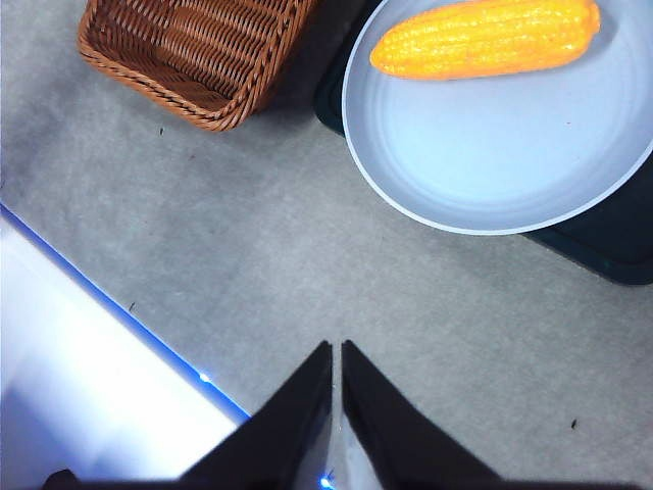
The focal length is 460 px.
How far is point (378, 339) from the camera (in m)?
0.32
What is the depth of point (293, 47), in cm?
33.2
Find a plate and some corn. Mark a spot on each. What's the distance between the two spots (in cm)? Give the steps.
Plate: at (490, 153), depth ≈ 30.9 cm
Corn: at (485, 39), depth ≈ 28.3 cm
Difference in the image plane ≈ 6.6 cm
Depth difference = 30.9 - 28.3 = 2.6 cm
Distance = √(difference in the image plane² + depth difference²) = √(6.6² + 2.6²) = 7.1 cm
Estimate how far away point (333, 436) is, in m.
0.32
